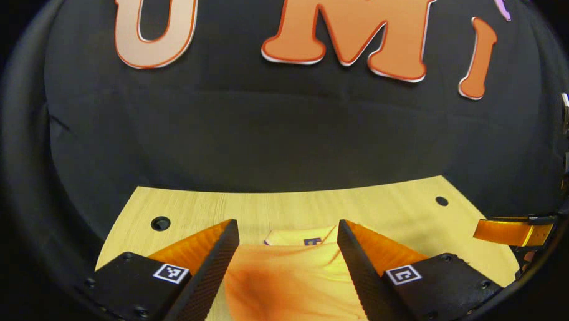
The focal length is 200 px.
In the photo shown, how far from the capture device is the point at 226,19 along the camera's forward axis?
0.850 ft

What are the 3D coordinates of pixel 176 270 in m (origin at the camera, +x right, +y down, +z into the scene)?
(-0.051, 0.061, 0.070)

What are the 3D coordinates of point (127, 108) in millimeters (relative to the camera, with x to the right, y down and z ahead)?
(-377, -128, 351)

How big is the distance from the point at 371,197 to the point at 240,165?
15.78 inches

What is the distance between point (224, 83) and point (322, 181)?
1.270 ft

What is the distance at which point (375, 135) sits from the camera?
0.46m

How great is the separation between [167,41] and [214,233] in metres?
0.38

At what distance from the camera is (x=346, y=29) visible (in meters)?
0.28

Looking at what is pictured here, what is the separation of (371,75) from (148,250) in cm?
68.4

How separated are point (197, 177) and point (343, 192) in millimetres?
430

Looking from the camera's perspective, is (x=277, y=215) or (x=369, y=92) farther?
(x=277, y=215)

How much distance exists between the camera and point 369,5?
0.789ft

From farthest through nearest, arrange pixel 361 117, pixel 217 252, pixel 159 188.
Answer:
pixel 159 188 → pixel 361 117 → pixel 217 252

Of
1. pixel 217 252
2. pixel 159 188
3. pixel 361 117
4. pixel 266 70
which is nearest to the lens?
pixel 217 252

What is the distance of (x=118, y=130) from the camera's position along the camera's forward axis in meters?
0.39

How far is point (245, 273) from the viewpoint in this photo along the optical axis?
33.4cm

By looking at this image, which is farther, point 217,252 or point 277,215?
point 277,215

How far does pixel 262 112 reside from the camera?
399 mm

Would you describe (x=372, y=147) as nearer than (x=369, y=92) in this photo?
No

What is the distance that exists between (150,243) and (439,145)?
89.8 cm

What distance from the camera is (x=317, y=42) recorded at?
0.30 meters

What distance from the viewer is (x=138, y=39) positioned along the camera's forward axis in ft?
0.81

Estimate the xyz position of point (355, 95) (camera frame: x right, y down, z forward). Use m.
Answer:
(0.152, -0.154, 0.385)
